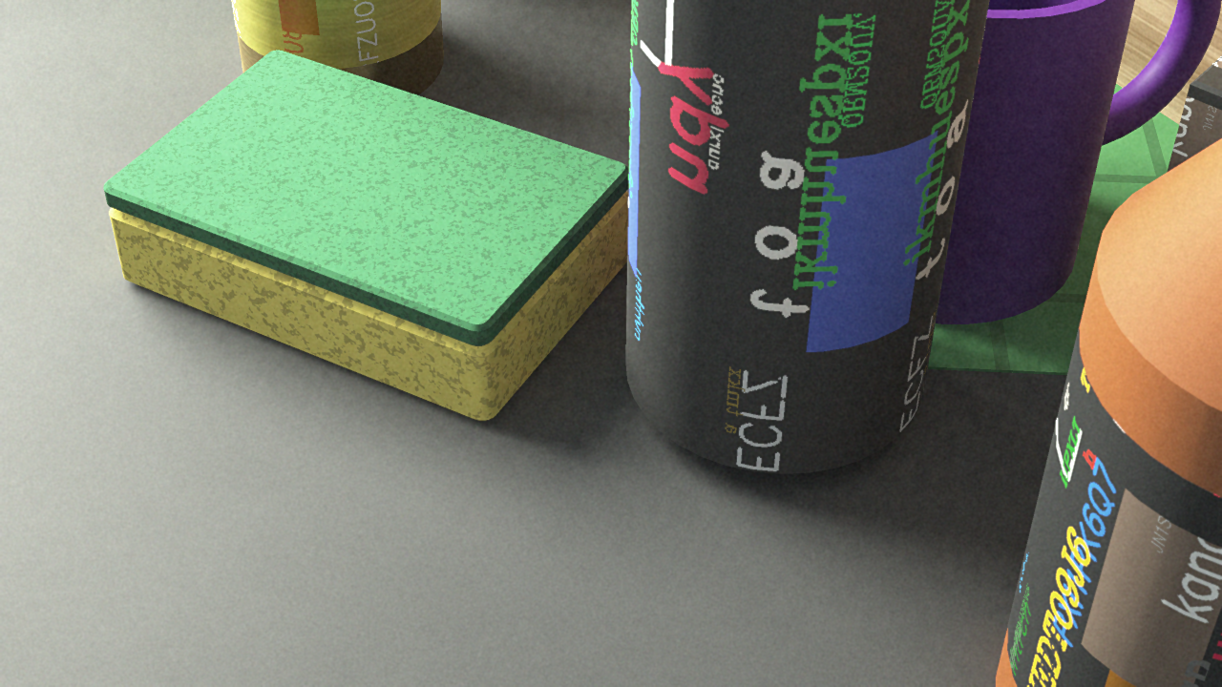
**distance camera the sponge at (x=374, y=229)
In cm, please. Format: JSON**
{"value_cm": 38.6}

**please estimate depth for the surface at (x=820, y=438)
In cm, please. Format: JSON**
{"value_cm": 35.7}

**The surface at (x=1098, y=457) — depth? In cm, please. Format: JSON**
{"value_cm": 26.8}

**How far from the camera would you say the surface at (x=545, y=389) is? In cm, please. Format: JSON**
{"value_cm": 39.0}

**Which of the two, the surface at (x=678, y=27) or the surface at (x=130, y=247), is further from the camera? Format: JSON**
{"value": "surface at (x=130, y=247)"}

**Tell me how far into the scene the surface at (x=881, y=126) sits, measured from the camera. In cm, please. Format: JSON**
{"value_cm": 30.9}

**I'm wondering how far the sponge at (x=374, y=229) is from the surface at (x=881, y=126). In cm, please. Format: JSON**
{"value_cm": 12.5}

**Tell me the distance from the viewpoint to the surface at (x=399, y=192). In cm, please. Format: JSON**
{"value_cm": 39.6}

